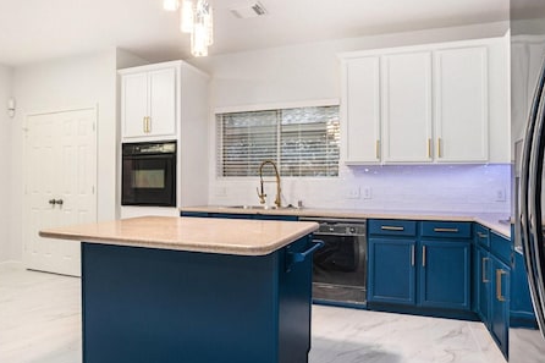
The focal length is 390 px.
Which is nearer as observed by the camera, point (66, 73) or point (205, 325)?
point (205, 325)

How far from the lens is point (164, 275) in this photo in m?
2.06

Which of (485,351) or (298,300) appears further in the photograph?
(485,351)

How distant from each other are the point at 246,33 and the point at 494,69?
245cm

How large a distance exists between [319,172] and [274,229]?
240 centimetres

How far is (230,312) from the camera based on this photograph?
192 cm

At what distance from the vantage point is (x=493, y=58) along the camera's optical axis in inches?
143

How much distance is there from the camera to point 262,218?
3985 millimetres

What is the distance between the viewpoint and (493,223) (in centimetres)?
290

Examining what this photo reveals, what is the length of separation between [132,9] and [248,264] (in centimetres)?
300

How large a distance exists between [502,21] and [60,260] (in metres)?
5.68

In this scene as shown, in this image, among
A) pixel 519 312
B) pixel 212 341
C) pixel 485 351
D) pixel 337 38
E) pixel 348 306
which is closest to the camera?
pixel 519 312

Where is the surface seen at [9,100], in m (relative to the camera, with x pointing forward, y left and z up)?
(5.40, 3.63, 1.10)

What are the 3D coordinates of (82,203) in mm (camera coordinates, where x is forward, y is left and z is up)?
(4843, 2368, -279)

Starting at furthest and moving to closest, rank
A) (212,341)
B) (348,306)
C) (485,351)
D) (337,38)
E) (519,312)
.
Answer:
1. (337,38)
2. (348,306)
3. (485,351)
4. (212,341)
5. (519,312)

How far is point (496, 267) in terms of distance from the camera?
270 cm

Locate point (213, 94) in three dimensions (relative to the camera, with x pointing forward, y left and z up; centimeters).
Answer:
(495, 74, 108)

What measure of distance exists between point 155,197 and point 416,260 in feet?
9.27

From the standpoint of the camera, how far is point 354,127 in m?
3.99

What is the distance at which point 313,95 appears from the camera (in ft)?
14.7

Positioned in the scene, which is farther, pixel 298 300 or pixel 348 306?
pixel 348 306

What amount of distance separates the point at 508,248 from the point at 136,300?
7.31ft

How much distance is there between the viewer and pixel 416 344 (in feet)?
9.34
